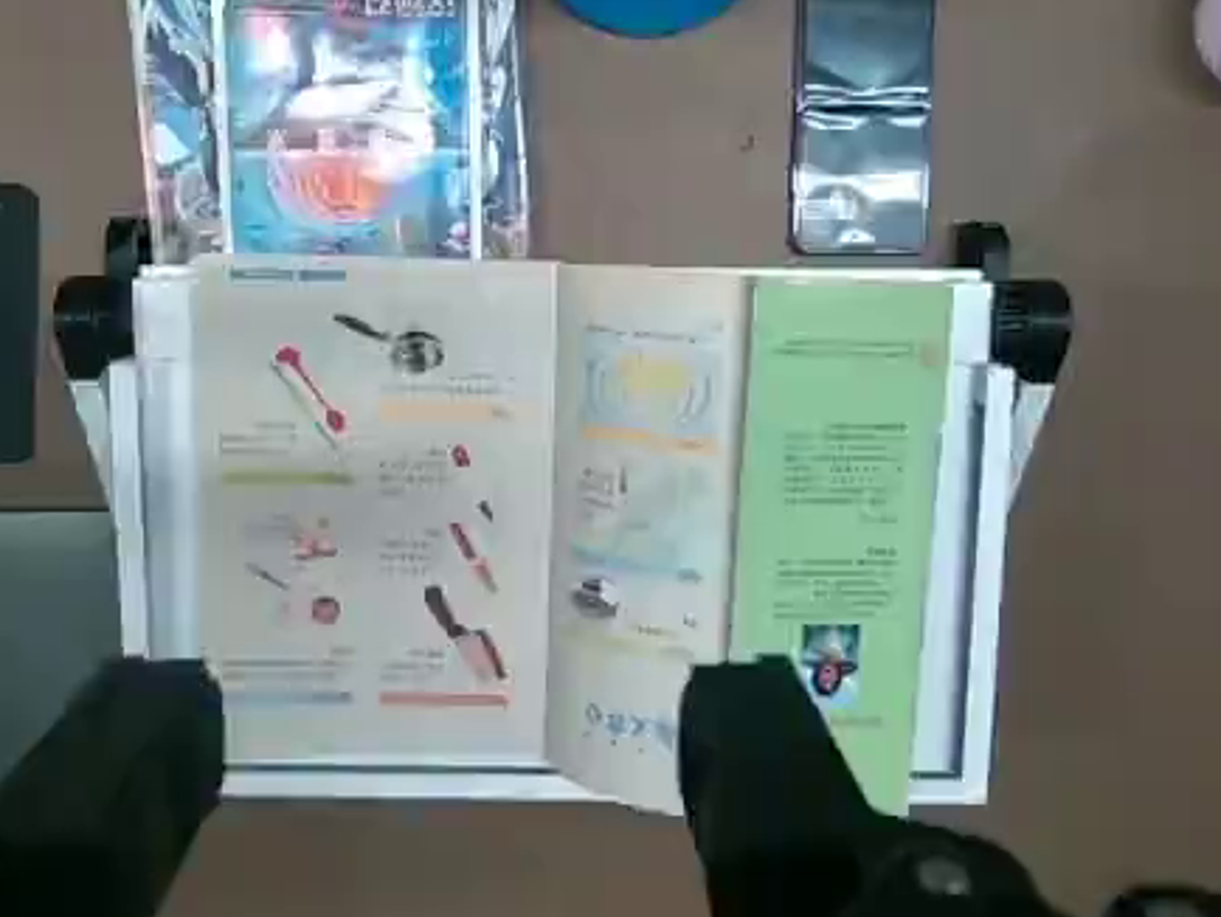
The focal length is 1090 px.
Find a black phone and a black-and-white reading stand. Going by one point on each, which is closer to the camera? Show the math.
Black phone: at (867, 91), depth ~ 60.1 cm
Black-and-white reading stand: at (1014, 336), depth ~ 49.0 cm
Compare the depths: 49.0 < 60.1
Closer to the camera: black-and-white reading stand
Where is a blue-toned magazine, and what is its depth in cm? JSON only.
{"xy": [333, 37], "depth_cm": 57.9}
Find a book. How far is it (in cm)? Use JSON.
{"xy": [544, 504], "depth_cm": 50.6}
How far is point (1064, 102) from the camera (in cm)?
60.5
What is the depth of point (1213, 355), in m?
0.622
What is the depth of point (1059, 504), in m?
0.635
